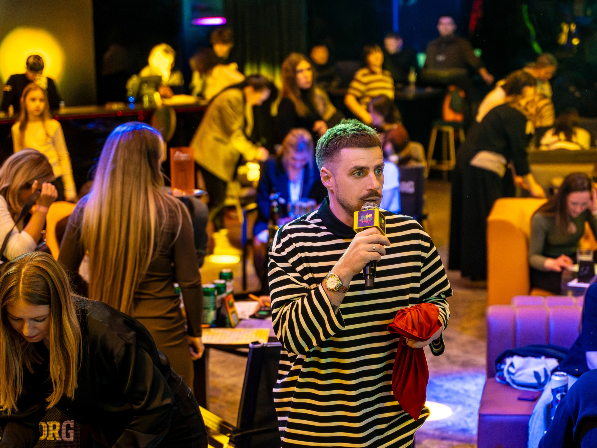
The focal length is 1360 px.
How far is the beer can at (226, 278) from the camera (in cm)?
650.0
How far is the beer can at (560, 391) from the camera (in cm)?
520.0
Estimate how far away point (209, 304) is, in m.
6.167
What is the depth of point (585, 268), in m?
7.277
